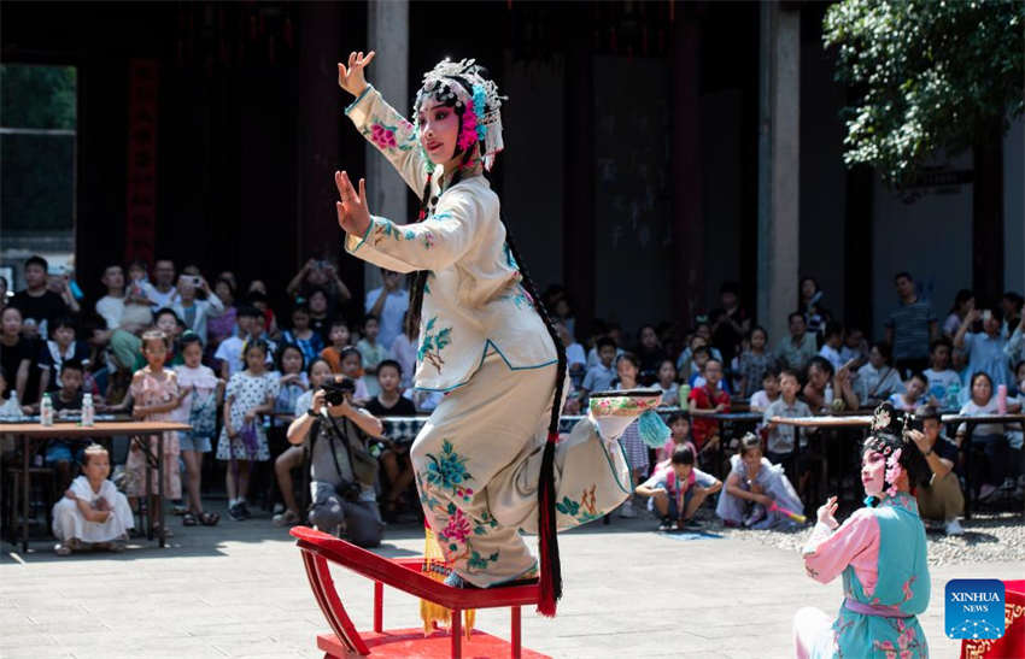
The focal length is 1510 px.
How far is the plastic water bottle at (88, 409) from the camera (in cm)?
840.6
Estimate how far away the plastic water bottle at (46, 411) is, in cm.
849.2
